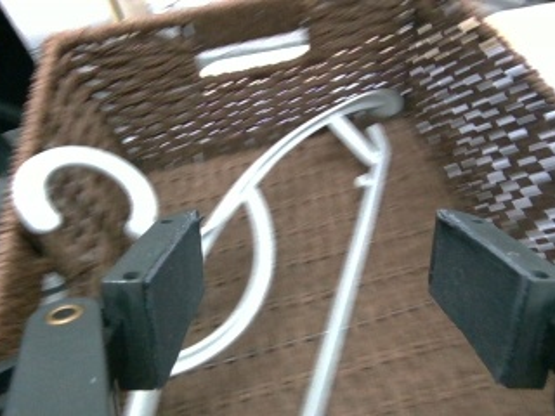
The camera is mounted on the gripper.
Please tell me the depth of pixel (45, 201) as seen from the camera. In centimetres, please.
Looks like 17.3 cm.

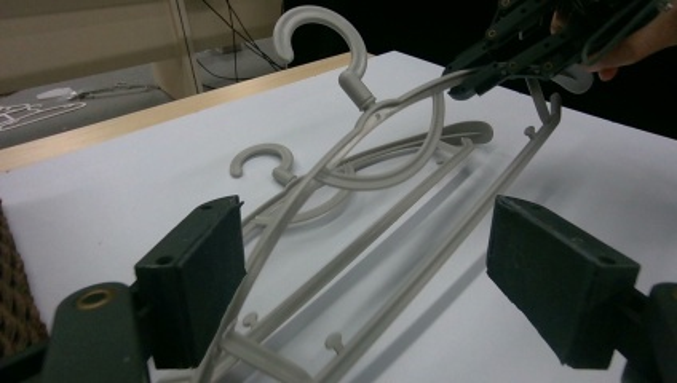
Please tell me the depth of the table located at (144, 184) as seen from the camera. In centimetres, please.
Looks like 33.4 cm.

